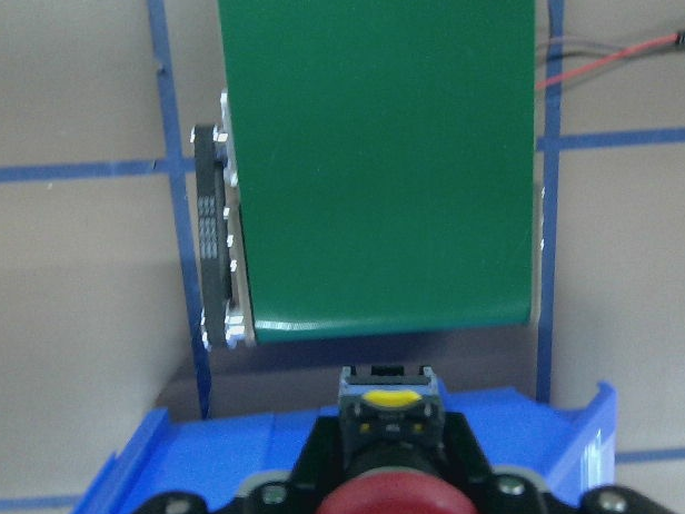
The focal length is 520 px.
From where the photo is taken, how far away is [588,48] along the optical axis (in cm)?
31.5

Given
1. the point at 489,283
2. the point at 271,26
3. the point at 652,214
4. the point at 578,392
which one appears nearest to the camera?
the point at 271,26

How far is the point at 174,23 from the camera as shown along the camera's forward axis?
0.308m

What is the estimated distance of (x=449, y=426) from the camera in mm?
145

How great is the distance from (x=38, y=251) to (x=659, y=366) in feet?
1.416

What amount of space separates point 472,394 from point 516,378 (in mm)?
36

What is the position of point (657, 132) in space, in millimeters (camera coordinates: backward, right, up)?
(-328, 202, 79)

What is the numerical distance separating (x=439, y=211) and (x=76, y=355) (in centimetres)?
26.2

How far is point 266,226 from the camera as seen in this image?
263 mm

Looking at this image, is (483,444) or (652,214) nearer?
(483,444)

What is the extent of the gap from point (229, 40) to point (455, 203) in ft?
0.442

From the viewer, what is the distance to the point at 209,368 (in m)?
0.356

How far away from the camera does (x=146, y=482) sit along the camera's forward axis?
0.959 ft

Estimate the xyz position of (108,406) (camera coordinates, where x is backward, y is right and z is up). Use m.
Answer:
(-0.361, -0.163, -0.104)

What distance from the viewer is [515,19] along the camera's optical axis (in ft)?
0.806

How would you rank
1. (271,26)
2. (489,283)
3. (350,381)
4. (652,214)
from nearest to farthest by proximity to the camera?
(350,381) → (271,26) → (489,283) → (652,214)

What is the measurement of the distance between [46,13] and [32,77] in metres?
0.038

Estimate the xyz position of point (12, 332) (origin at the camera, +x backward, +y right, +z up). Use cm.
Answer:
(-34.7, -22.1, -5.0)

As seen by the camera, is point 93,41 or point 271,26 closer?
point 271,26

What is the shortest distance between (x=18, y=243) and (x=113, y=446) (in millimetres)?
155

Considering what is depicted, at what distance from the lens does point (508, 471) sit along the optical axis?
11.9cm

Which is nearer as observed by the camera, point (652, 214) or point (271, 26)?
point (271, 26)

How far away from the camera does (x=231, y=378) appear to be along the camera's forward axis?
1.175 ft
